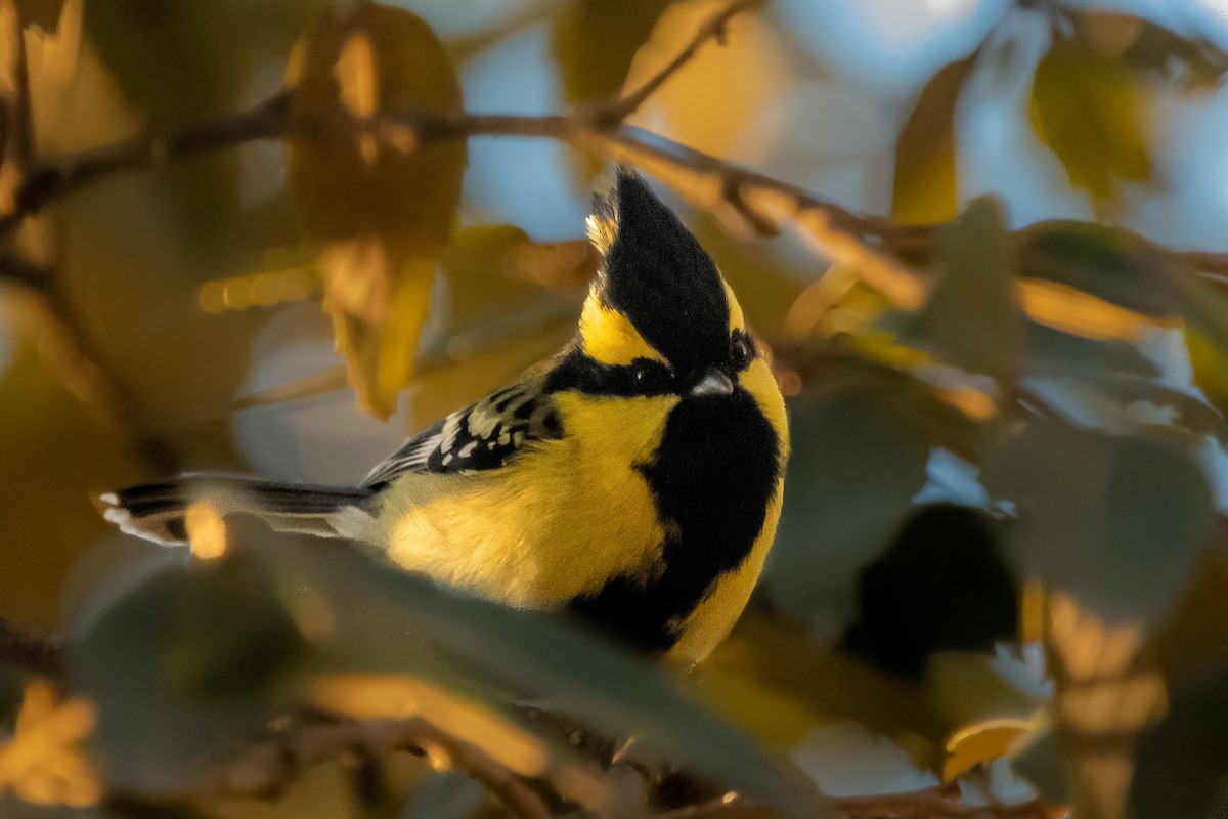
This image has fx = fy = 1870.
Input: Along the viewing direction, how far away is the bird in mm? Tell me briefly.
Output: Looking through the camera, the bird is about 340 mm away.
